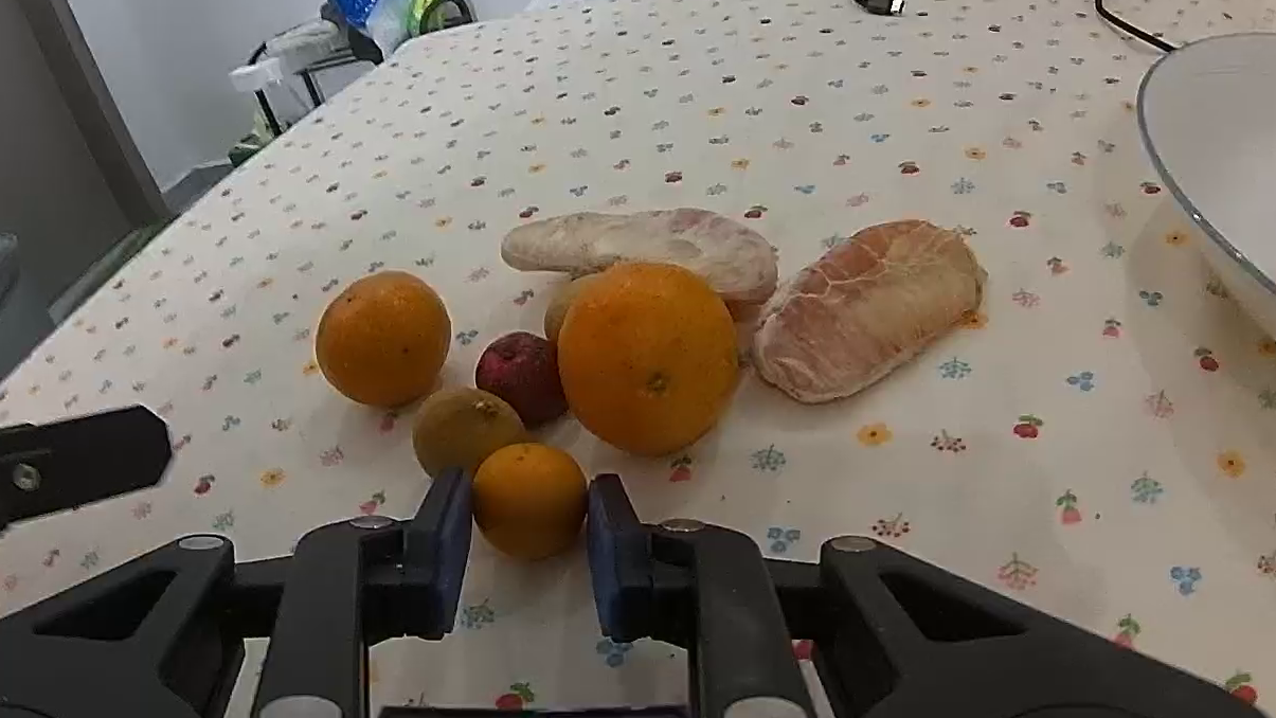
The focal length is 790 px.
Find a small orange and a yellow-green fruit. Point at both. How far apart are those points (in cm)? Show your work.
Small orange: pixel (385, 334), depth ≈ 21.3 cm
Yellow-green fruit: pixel (462, 430), depth ≈ 17.9 cm
Offset across the image ≈ 3.2 cm
Depth offset = 21.3 - 17.9 = 3.4 cm
Total distance = √(offset across the image² + depth offset²) = √(3.2² + 3.4²) = 4.7 cm
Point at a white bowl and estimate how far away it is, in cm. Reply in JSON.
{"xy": [1203, 95], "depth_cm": 18.2}
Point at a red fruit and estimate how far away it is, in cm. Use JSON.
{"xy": [521, 362], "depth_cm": 19.9}
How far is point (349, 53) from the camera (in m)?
1.962
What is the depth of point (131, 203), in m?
2.553
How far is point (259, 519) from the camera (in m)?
0.205
